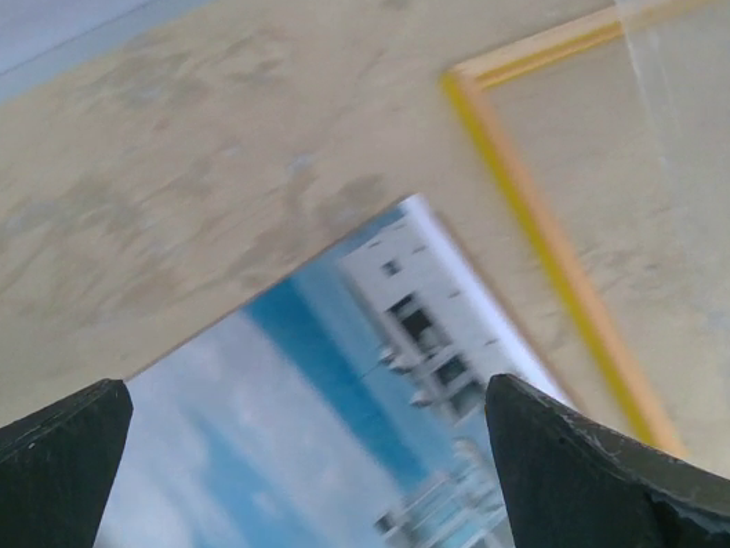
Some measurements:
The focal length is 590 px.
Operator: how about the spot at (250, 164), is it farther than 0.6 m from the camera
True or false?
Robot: False
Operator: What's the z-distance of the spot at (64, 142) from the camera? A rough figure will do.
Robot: 38 cm
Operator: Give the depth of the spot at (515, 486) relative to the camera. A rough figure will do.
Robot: 13 cm
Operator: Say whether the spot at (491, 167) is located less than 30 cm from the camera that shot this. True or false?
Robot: False
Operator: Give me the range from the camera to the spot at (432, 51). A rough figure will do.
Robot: 47 cm
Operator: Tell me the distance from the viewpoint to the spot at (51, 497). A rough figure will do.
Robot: 10 cm
